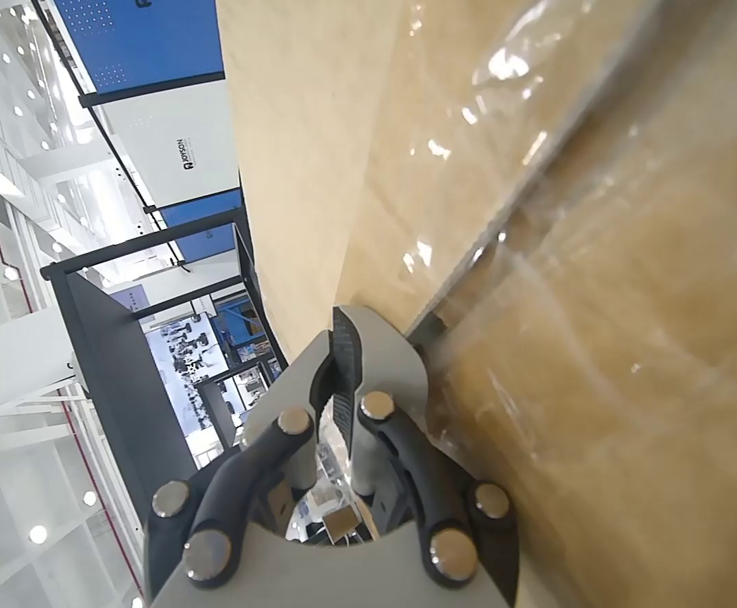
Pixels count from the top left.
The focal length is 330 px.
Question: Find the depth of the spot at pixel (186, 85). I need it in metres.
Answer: 2.12

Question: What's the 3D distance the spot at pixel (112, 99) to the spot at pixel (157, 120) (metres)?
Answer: 0.31

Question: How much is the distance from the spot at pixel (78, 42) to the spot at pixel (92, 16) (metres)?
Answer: 0.16

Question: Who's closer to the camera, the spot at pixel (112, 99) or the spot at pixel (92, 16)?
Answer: spot at pixel (92, 16)

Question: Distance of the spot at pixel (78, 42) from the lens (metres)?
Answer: 1.58

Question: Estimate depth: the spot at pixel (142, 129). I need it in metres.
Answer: 2.18

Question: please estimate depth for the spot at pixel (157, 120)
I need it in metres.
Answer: 2.19

